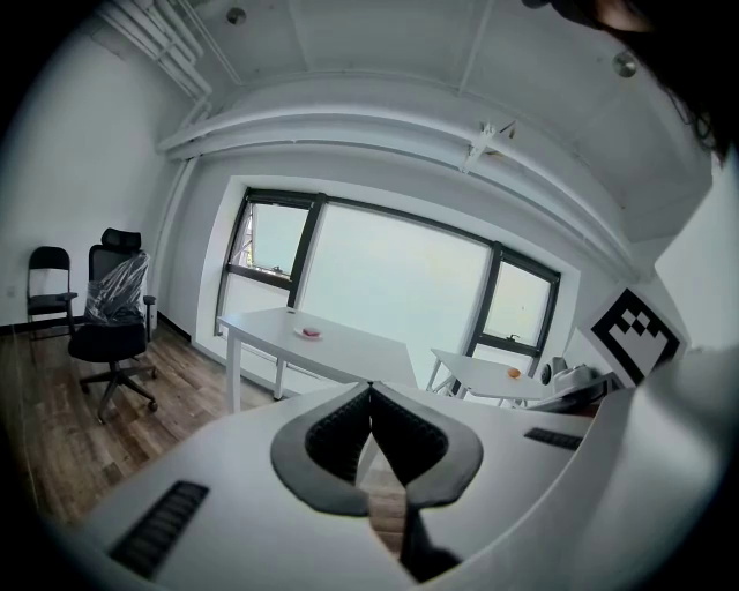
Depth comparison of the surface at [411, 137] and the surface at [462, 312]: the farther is the surface at [462, 312].
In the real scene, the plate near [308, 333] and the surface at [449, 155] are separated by 1318 mm, point to point.
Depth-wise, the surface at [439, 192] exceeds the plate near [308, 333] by 334 mm.
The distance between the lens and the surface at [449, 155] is 859 mm.
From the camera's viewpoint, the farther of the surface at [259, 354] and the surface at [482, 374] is the surface at [259, 354].
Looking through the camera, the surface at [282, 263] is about 1744 mm away.
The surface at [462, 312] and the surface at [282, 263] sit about 1861 mm from each other.
